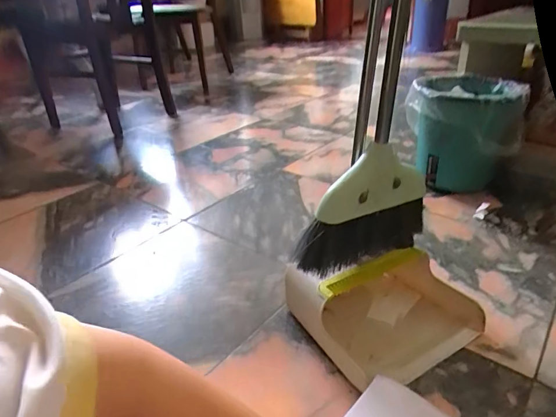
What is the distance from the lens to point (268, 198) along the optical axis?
138.1cm

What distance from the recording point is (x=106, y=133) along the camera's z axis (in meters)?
2.390

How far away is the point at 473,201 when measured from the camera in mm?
1314

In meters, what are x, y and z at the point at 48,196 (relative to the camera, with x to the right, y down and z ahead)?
(-0.786, -0.043, 1.387)

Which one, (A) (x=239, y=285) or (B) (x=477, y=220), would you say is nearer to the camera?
(A) (x=239, y=285)

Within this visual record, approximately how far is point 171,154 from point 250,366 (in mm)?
1558

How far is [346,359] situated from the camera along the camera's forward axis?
684mm

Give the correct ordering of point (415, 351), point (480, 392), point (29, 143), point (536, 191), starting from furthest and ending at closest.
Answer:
point (29, 143)
point (536, 191)
point (415, 351)
point (480, 392)

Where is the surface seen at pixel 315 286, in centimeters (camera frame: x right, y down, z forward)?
(6.3, 13.0, 67.7)

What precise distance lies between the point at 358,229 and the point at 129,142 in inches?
67.22

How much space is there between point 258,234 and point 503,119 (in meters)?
0.788

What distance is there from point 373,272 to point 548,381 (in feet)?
1.070

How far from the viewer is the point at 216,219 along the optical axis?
120.2 centimetres

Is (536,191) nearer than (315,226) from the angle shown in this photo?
No

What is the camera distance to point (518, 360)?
704 millimetres

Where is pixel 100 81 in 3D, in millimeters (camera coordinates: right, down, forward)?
(-705, -507, 1613)

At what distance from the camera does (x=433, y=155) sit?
54.14 inches

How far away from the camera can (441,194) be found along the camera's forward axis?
4.440 ft

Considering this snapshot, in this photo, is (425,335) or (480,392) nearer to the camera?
(480,392)

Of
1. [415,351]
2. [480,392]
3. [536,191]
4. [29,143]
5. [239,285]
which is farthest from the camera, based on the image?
[29,143]

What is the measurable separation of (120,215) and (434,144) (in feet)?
3.432

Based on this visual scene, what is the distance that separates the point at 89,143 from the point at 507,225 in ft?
6.906

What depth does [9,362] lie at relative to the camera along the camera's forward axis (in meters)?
0.177
